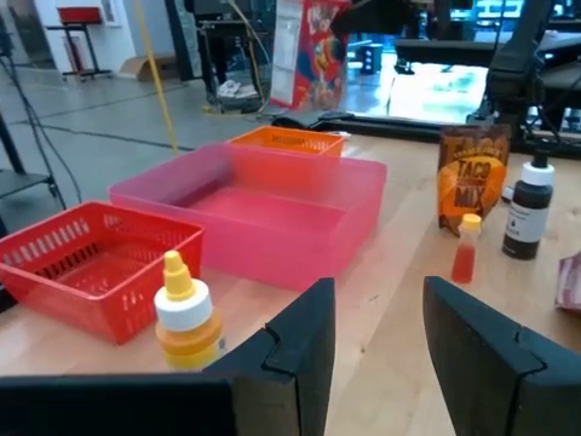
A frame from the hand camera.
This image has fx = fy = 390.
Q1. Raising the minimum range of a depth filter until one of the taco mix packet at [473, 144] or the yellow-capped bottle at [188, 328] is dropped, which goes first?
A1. The yellow-capped bottle.

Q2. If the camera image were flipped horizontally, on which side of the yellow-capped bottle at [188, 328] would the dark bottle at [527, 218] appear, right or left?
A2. Left.

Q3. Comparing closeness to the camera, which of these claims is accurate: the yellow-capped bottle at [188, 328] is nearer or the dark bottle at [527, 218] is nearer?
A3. The yellow-capped bottle is nearer.

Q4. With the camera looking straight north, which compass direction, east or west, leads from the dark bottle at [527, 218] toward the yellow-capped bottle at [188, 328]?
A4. West.

